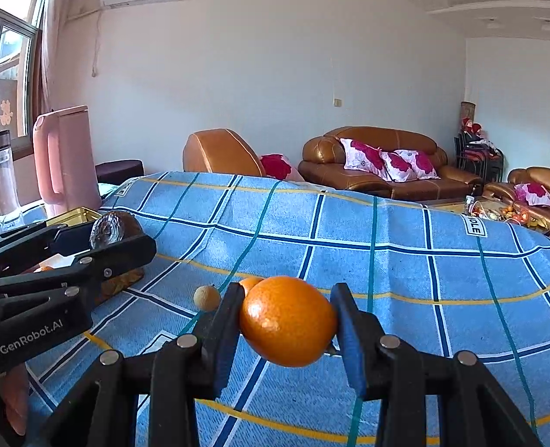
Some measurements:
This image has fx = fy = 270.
Input: How far off is the orange at (287, 321) from whoever took this picture?
Output: 0.091 metres.
Input: How far off is the point at (72, 222) from whoever took this picture?
Output: 0.350 metres.
Input: How far off is the small tan ball at (207, 295) from whoever took this picture?
Output: 0.237 metres.
